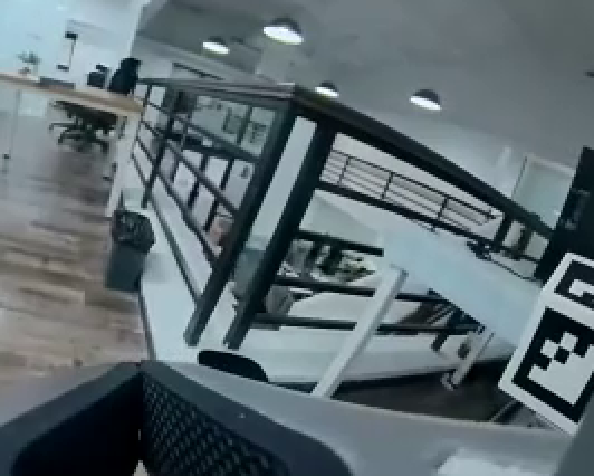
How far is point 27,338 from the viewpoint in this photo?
0.85m

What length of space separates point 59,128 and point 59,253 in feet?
11.14

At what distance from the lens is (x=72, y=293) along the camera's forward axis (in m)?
1.16

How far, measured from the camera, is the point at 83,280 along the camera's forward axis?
127.3 cm

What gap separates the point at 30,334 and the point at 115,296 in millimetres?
454

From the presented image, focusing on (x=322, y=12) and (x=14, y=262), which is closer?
(x=14, y=262)

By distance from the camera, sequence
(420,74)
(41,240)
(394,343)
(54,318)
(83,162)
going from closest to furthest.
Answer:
(54,318), (41,240), (394,343), (83,162), (420,74)

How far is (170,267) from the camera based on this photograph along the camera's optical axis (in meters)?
1.58

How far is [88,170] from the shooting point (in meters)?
2.56

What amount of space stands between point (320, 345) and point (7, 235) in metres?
1.57

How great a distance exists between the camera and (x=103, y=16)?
3966 millimetres

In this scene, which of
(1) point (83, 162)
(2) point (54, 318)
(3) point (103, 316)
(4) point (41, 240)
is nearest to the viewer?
(2) point (54, 318)

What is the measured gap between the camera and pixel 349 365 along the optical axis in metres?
1.33

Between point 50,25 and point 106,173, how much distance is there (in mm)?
2958

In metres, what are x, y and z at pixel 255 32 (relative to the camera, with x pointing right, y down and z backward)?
(-0.578, -4.334, -6.569)

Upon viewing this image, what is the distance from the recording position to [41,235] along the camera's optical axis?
136.8 centimetres

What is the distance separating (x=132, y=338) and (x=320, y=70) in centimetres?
786.0

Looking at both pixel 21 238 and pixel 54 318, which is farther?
pixel 21 238

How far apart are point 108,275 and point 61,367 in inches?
20.61

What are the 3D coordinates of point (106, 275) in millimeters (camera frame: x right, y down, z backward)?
(-797, 188, -1303)

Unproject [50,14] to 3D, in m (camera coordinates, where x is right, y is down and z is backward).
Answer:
(-3.166, -3.206, -3.205)

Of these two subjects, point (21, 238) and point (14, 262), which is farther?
point (21, 238)

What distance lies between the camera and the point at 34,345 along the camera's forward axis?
0.85m
